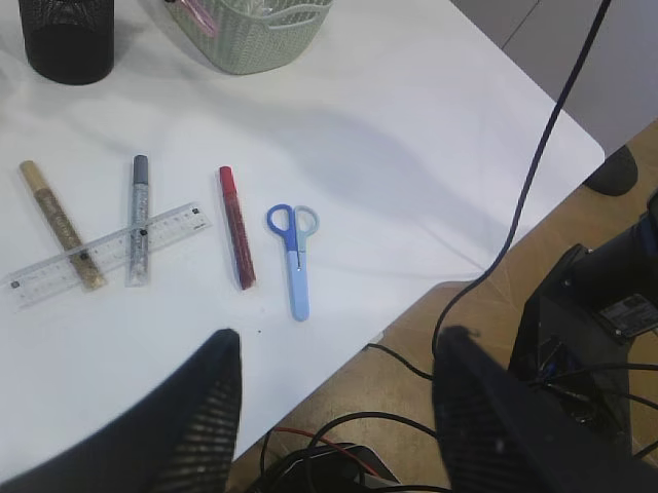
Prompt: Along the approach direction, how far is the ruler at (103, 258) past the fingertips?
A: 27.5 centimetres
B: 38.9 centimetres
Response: A

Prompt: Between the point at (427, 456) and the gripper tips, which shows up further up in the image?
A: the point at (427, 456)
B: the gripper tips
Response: B

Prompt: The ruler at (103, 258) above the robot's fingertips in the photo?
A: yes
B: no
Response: A

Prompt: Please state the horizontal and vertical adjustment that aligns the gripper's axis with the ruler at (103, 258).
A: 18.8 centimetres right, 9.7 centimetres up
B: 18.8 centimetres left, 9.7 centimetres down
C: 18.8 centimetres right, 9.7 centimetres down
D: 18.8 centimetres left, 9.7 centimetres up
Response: B

